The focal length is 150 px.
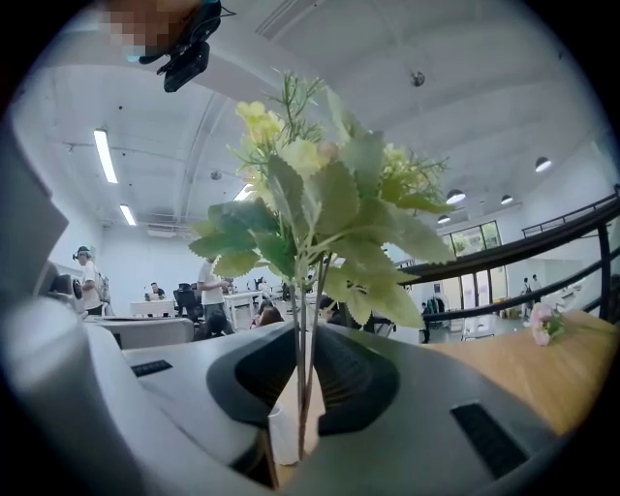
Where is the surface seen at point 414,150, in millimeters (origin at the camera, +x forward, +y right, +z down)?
(2716, 2535, -2345)

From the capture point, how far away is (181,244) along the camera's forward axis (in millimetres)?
3992

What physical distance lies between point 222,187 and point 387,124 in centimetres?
394.9

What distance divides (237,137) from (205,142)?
0.546m

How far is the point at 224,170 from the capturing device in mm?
2719

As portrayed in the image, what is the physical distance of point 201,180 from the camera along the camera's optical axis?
2736mm

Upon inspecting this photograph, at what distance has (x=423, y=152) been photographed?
2.723 m

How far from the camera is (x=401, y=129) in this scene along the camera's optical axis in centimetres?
219.1

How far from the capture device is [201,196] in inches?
128.80

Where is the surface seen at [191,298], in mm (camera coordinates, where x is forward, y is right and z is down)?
(2450, -2427, 1059)

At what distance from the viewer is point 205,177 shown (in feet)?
8.908

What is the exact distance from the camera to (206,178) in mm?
2749

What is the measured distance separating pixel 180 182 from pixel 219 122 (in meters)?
1.760

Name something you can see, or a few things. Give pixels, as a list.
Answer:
- single pink blossom (545, 324)
- thin stems (303, 387)
- vase (280, 442)

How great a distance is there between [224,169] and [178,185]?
3.887ft
